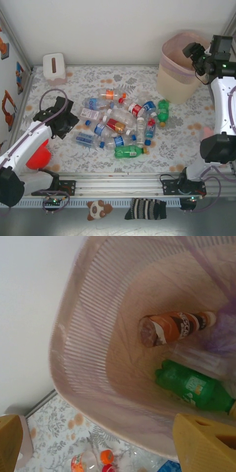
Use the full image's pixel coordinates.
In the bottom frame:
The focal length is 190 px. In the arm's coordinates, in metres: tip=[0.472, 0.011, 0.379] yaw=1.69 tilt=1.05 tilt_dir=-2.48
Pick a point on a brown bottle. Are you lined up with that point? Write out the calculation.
Brown bottle: pixel (174, 327)
Where the gripper would land, going straight down: (235, 426)
Error right in the picture ~ -0.033 m
Error up in the picture ~ 0.163 m
Picture right, in the arm's axes = (cos(yaw), sin(yaw)) = (cos(1.69), sin(1.69)) = (-0.119, 0.993)
Picture up, in the arm's axes = (-sin(yaw), cos(yaw)) = (-0.993, -0.119)
Move = error right * picture right + error up * picture up = -0.033 * (-0.119, 0.993) + 0.163 * (-0.993, -0.119) = (-0.158, -0.052) m
Goal = tip + move = (0.472, 0.011) + (-0.158, -0.052) = (0.314, -0.041) m
Length of the move = sqrt((-0.158)**2 + (-0.052)**2) = 0.166 m
Lined up (within 0.02 m)? 0.166 >= 0.02, so no
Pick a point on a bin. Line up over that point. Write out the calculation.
Bin: pixel (86, 359)
Where the gripper would land, going straight down: (235, 426)
Error right in the picture ~ -0.127 m
Error up in the picture ~ 0.097 m
Picture right, in the arm's axes = (cos(yaw), sin(yaw)) = (cos(1.69), sin(1.69)) = (-0.119, 0.993)
Picture up, in the arm's axes = (-sin(yaw), cos(yaw)) = (-0.993, -0.119)
Move = error right * picture right + error up * picture up = -0.127 * (-0.119, 0.993) + 0.097 * (-0.993, -0.119) = (-0.081, -0.138) m
Goal = tip + move = (0.472, 0.011) + (-0.081, -0.138) = (0.391, -0.127) m
Length of the move = sqrt((-0.081)**2 + (-0.138)**2) = 0.160 m
Lined up already (within 0.02 m)? 0.160 >= 0.02, so no
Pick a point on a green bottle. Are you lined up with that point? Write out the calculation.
Green bottle: pixel (194, 388)
Where the gripper would land, going straight down: (235, 426)
Error right in the picture ~ -0.040 m
Error up in the picture ~ 0.067 m
Picture right, in the arm's axes = (cos(yaw), sin(yaw)) = (cos(1.69), sin(1.69)) = (-0.119, 0.993)
Picture up, in the arm's axes = (-sin(yaw), cos(yaw)) = (-0.993, -0.119)
Move = error right * picture right + error up * picture up = -0.040 * (-0.119, 0.993) + 0.067 * (-0.993, -0.119) = (-0.062, -0.048) m
Goal = tip + move = (0.472, 0.011) + (-0.062, -0.048) = (0.410, -0.037) m
Length of the move = sqrt((-0.062)**2 + (-0.048)**2) = 0.078 m
Lined up (within 0.02 m)? 0.078 >= 0.02, so no
